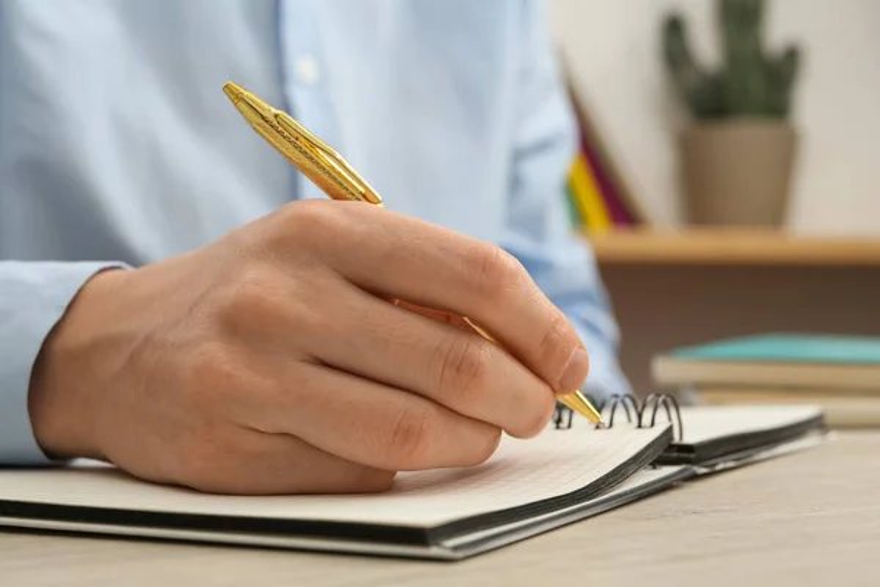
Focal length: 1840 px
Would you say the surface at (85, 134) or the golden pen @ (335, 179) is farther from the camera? The surface at (85, 134), I'd say.
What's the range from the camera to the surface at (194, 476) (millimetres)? That's 458 millimetres.
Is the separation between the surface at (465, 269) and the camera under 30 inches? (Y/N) Y
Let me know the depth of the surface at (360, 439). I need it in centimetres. The depth is 44.6 centimetres.
